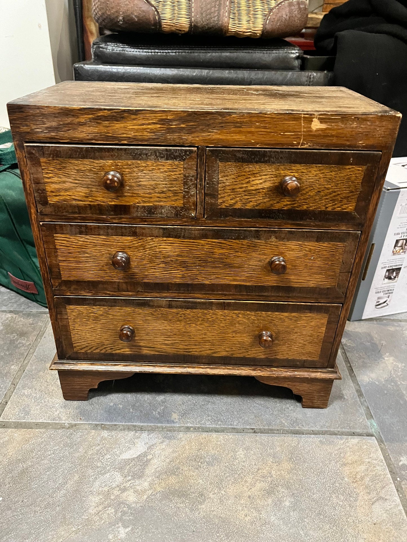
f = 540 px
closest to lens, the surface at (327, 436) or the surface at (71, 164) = surface at (71, 164)
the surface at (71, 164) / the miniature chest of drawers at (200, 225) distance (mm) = 179
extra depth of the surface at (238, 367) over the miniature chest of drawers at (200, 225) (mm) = 124
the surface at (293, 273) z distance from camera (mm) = 736
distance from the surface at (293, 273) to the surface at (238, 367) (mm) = 184
